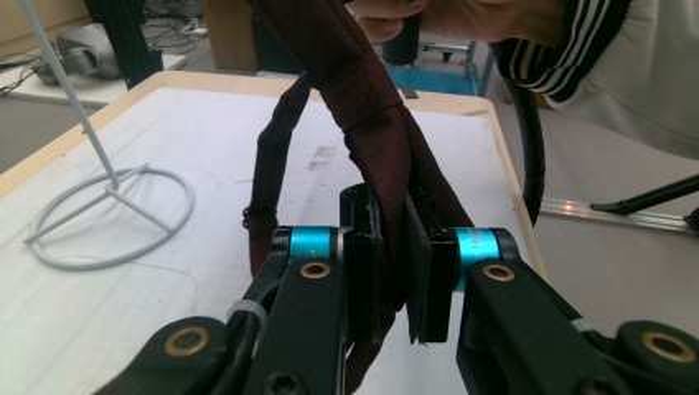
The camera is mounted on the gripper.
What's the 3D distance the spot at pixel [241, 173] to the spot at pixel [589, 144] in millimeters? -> approx. 1767 mm
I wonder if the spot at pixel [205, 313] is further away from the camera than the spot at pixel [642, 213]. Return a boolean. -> false
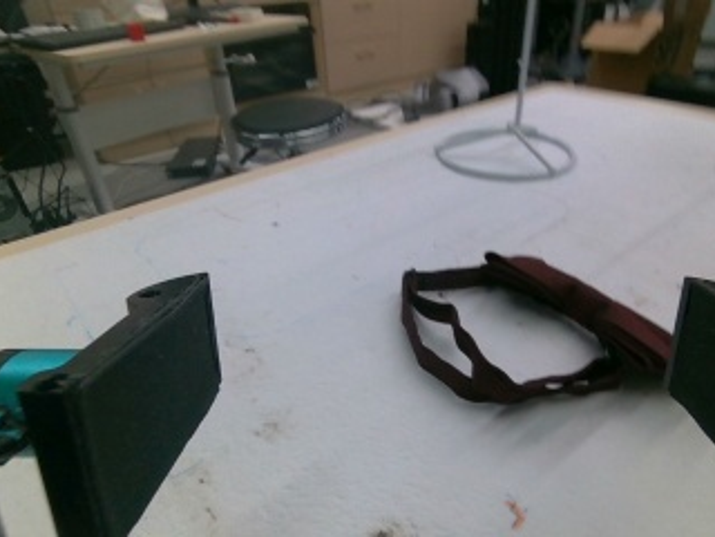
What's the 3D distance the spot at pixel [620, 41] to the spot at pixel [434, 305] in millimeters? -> approx. 2262 mm
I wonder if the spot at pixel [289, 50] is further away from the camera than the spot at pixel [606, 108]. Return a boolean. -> true
